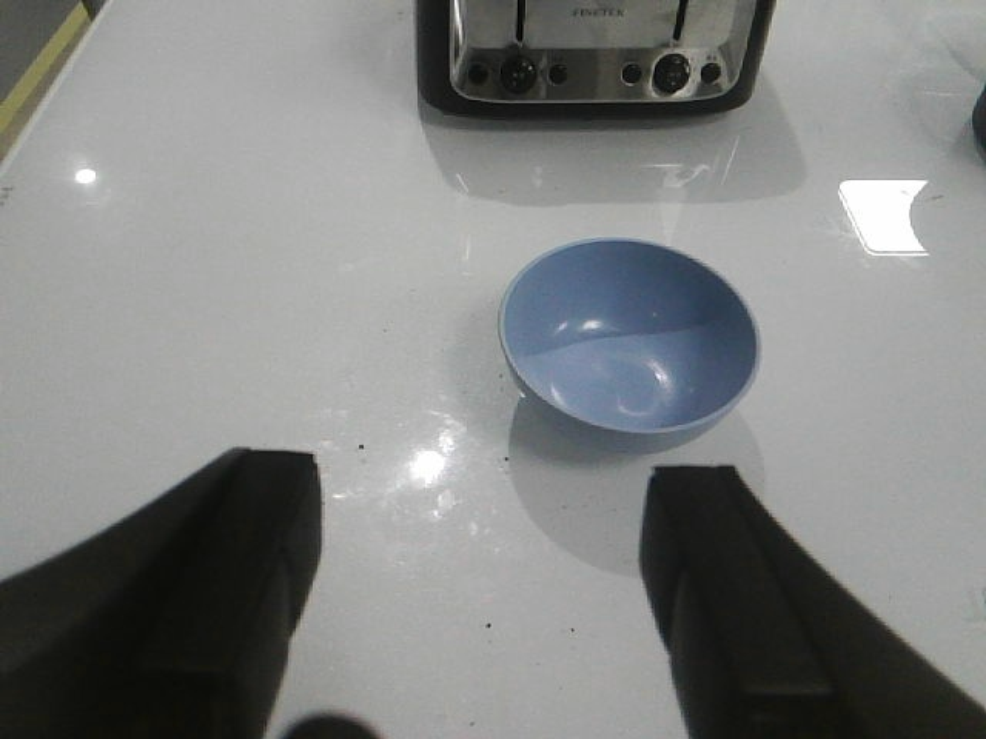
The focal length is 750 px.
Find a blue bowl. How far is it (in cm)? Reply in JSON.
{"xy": [629, 334], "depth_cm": 45.3}
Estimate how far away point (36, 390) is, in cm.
42.9
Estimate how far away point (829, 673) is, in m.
0.073
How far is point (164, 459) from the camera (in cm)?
40.1
